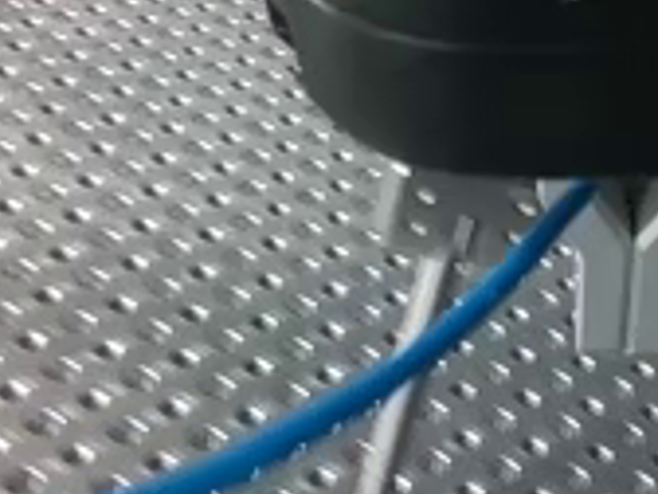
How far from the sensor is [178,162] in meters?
0.423

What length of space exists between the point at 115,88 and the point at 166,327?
13.4 cm

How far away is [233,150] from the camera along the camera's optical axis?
1.426 ft

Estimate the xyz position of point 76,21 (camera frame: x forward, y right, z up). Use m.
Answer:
(0.492, -0.097, 0.088)

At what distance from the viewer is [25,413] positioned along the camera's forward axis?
1.049 feet

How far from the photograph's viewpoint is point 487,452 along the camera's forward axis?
329 mm

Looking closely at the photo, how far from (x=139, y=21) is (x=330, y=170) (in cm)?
11.8

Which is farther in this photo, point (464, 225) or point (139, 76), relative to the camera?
point (139, 76)

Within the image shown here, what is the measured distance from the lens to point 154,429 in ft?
1.052

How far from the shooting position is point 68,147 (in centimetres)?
42.1

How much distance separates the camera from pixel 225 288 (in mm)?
372

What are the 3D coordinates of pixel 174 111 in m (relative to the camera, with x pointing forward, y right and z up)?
(0.450, -0.055, 0.049)

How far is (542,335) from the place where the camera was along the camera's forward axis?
37.8 cm

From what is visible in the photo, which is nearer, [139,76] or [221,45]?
[139,76]

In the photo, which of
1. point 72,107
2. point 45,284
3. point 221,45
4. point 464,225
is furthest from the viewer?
point 221,45

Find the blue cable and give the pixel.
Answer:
(182, 484)
